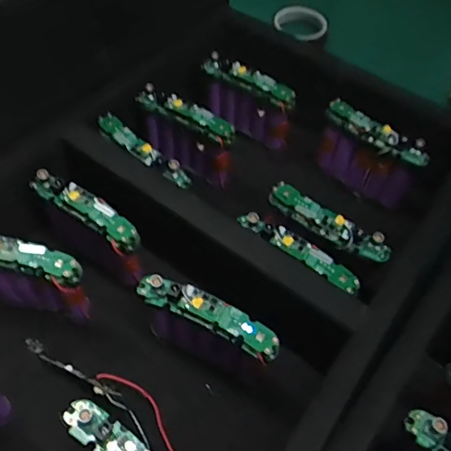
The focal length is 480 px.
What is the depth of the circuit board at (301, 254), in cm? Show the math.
Opposite edges: (245, 214), (360, 287)
Actual span ~ 11.6 cm
Span in pixels = sqrt((360 - 245)**2 + (287 - 214)**2) = 136 px
Distance = focal length * actual span / span in pixels = 480 * 11.6 / 136 = 40.9 cm
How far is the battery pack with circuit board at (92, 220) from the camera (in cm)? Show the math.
Opposite edges: (29, 184), (140, 263)
Actual span ~ 12.8 cm
Span in pixels = sqrt((140 - 29)**2 + (263 - 184)**2) = 136 px
Distance = focal length * actual span / span in pixels = 480 * 12.8 / 136 = 45.2 cm
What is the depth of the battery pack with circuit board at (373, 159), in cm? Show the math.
Opposite edges: (325, 111), (429, 162)
Actual span ~ 12.7 cm
Span in pixels = sqrt((429 - 325)**2 + (162 - 111)**2) = 116 px
Distance = focal length * actual span / span in pixels = 480 * 12.7 / 116 = 52.6 cm
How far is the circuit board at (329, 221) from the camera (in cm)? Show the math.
Opposite edges: (269, 193), (390, 257)
Actual span ~ 12.3 cm
Span in pixels = sqrt((390 - 269)**2 + (257 - 193)**2) = 137 px
Distance = focal length * actual span / span in pixels = 480 * 12.3 / 137 = 43.1 cm
